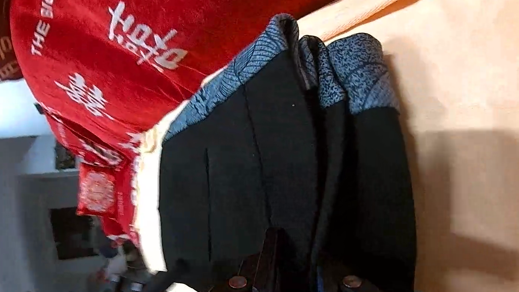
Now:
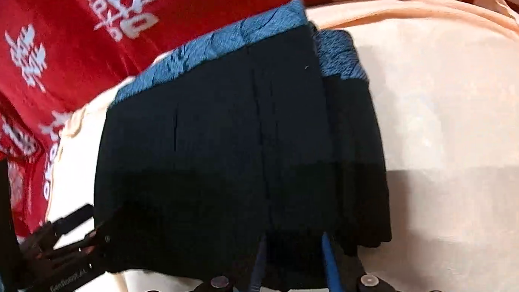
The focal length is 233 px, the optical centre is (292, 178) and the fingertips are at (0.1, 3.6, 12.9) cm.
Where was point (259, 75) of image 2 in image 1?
[254, 116]
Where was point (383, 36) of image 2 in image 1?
[425, 22]
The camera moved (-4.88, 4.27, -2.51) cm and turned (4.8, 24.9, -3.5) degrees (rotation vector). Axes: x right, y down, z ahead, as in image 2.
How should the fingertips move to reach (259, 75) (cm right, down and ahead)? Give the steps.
In image 1: (254, 116)
Lens distortion: small
Without the rotation = (254, 116) rotated by (-4.8, -24.9, 3.5) degrees = (141, 121)
Shift in x = 141 - 259 = -118 px
Pixels from centre = 141 - 292 = -151 px
Depth = (focal length × move right - pixels from centre × move ahead) / shift = (233 × (-4.88) - (-151) × (-2.51)) / (-118) = (-1137.04 - 379.01) / (-118) = -1516.05 / (-118) = 12.8 cm
Right of the camera ≈ -2.0 cm
Down from the camera ≈ -6.2 cm
Offset = (right, down, depth) - fingertips = (-2.0, -6.2, 12.8) - (0.1, 3.6, 12.9) = (-2.1, -9.8, -0.1) cm
Between the fingers? no
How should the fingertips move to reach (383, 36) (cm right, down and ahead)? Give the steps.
In image 1: (425, 22)
Lens distortion: too large to triangulate
Depth ≈ 18.6 cm
Right of the camera ≈ 9.0 cm
Down from the camera ≈ -14.1 cm
Offset = (right, down, depth) - fingertips = (9.0, -14.1, 18.6) - (0.1, 3.6, 12.9) = (8.9, -17.7, 5.7) cm
Between the fingers? no
